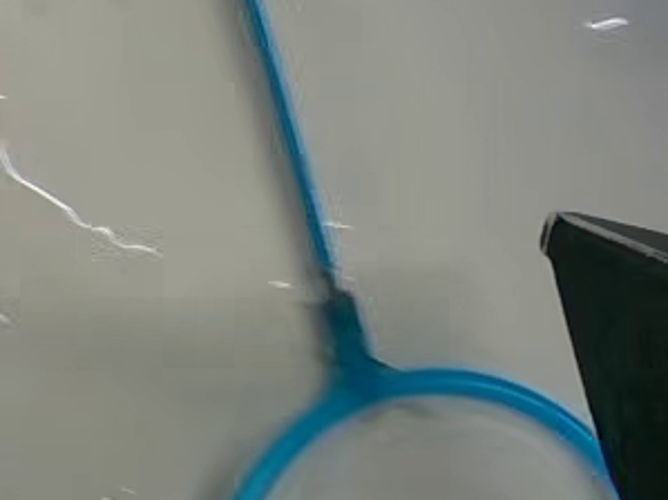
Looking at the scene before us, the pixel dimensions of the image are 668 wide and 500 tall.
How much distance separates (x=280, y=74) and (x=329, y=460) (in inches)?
2.07

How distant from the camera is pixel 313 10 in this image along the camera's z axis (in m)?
0.124

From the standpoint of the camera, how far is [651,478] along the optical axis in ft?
0.264

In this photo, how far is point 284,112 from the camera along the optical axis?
0.120m

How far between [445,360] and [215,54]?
2.05 inches

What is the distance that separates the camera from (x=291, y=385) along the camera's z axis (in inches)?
4.54

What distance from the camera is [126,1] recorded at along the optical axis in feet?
0.385

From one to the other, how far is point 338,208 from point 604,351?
0.139ft

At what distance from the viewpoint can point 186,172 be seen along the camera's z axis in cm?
11.6

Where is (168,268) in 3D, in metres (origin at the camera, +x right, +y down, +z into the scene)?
(-0.022, 0.003, 0.114)

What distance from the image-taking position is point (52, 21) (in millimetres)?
115

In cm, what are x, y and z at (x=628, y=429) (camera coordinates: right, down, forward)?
(2.7, 1.7, 8.6)

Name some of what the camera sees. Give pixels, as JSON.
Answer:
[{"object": "small blue net", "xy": [289, 157]}]

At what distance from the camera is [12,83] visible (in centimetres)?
11.3

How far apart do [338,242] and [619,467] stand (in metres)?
0.045
